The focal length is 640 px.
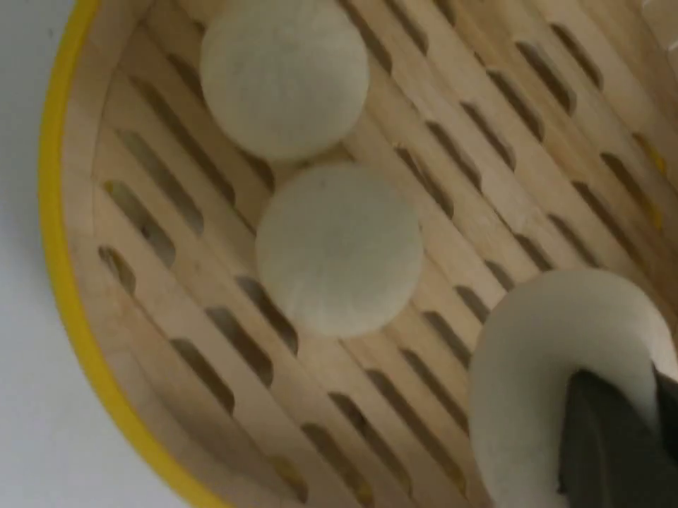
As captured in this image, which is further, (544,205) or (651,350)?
(544,205)

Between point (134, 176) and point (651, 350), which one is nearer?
point (651, 350)

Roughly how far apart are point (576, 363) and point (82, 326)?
0.452 feet

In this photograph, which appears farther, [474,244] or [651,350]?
[474,244]

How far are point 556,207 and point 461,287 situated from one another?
45mm

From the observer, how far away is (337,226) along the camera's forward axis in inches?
7.86

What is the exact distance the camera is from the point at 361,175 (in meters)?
0.211

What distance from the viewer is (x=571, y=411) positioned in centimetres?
10.2

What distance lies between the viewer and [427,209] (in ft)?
0.725

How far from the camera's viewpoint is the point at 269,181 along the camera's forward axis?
0.719 ft

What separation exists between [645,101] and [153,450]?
0.639 feet

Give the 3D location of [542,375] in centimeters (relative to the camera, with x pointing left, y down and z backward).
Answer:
(-3.5, 2.1, -10.8)

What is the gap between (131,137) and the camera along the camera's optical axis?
0.222 meters

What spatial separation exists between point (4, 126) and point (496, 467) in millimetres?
233

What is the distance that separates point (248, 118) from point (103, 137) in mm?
51

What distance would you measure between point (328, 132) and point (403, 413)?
98 mm

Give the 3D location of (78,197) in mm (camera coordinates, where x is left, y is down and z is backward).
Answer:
(80, -17, -201)

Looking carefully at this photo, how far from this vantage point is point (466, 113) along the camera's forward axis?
0.750ft

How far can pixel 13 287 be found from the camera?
251 millimetres

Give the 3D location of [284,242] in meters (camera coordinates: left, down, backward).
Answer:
(0.017, -0.004, -0.201)

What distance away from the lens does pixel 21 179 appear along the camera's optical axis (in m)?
0.256
